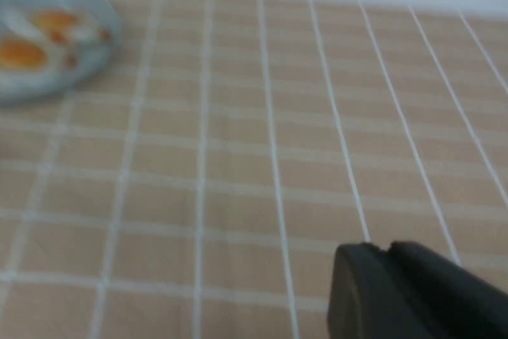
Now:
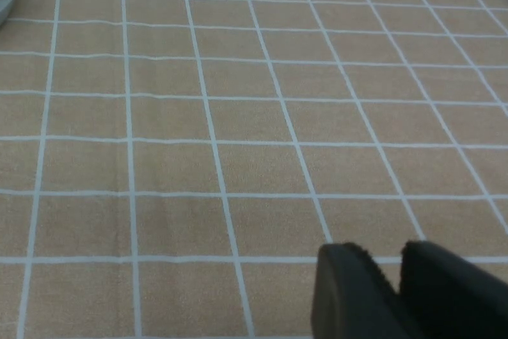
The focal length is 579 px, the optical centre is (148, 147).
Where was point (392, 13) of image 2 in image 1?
[467, 84]
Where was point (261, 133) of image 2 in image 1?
[325, 189]
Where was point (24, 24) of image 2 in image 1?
[115, 74]
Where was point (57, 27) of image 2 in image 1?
[146, 79]
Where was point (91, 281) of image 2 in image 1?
[155, 308]
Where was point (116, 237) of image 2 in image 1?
[181, 271]
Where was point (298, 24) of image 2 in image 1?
[371, 89]
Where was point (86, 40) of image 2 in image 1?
[168, 91]
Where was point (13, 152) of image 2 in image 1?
[96, 186]
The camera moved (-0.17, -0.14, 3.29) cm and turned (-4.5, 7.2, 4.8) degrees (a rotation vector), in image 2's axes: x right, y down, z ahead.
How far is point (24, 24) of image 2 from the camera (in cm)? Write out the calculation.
Same point in image 1: (115, 74)
Lens distortion: small
With the camera's turn undone = (115, 74) rotated by (4.5, -7.2, -4.8) degrees = (32, 32)
Disparity in x = 32 - 24 = 8 px, too small to triangulate
Estimated depth ≈ 39.4 cm
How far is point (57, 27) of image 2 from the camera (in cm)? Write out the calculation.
Same point in image 1: (146, 79)
Lens distortion: small
With the camera's turn undone = (146, 79) rotated by (4.5, -7.2, -4.8) degrees = (65, 35)
Disparity in x = 65 - 57 = 8 px, too small to triangulate
Estimated depth ≈ 39.4 cm
